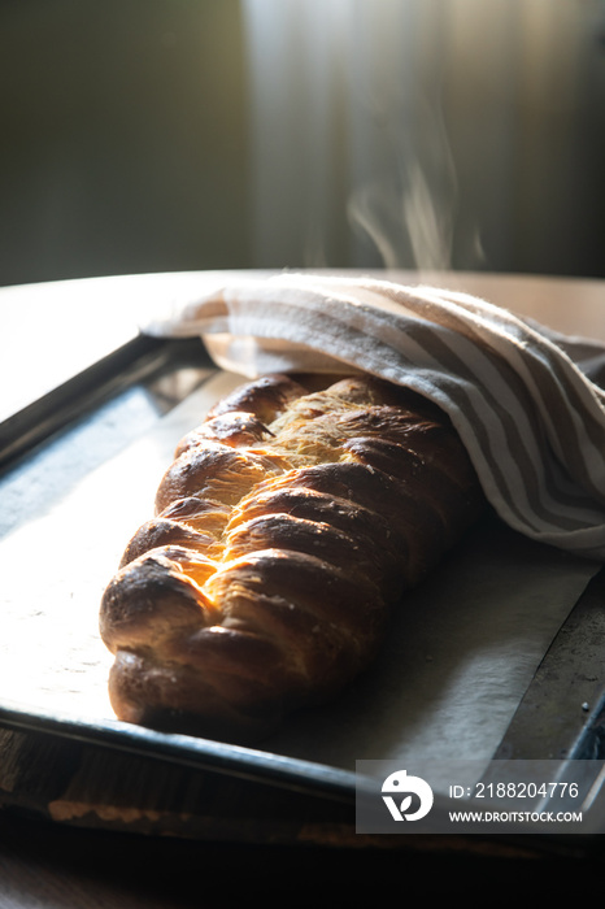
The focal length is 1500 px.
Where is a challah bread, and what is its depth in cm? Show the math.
Position in the image: (282, 552)
Edges: (123, 718), (425, 401)
Apparent size = sqrt((425 - 123)^2 + (718 - 401)^2) = 438 px
Actual size ≈ 24.0 cm
Depth = focal length * actual size / apparent size = 1500 * 24.0 / 438 = 82.2 cm
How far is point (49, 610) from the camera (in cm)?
88.9
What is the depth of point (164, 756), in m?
0.715
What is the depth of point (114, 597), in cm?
78.4
